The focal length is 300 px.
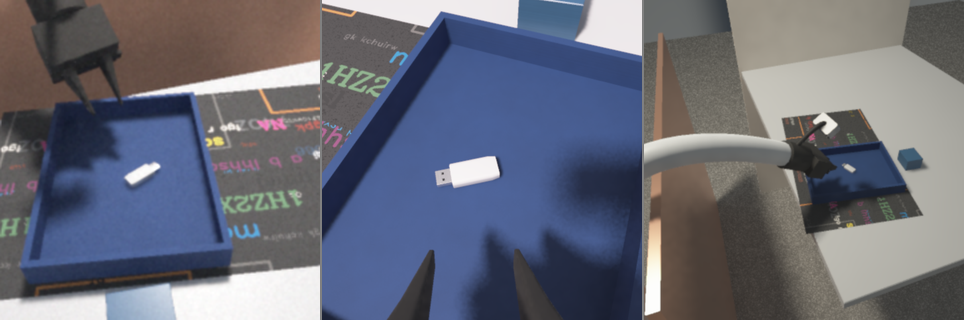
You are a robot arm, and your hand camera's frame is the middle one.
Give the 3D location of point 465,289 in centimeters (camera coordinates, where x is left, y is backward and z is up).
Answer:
(1.1, -20.1, -8.5)

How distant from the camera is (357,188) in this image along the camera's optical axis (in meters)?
0.240

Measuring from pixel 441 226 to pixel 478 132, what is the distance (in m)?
0.085

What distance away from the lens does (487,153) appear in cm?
24.9

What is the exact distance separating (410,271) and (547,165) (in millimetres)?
128

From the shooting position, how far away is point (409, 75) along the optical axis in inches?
10.36

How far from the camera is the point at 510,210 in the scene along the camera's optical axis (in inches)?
8.83

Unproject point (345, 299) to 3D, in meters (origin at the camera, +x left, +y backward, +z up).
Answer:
(0.090, -0.202, -0.092)

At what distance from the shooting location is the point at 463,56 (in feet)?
0.995

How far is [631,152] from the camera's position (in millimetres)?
242

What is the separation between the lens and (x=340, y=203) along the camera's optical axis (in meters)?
0.231

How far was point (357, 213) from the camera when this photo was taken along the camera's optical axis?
0.753 feet

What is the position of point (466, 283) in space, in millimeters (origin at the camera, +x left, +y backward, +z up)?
(11, -202, -82)

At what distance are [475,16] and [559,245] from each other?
26.3cm

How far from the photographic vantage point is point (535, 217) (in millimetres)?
221

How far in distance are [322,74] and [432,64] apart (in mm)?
116
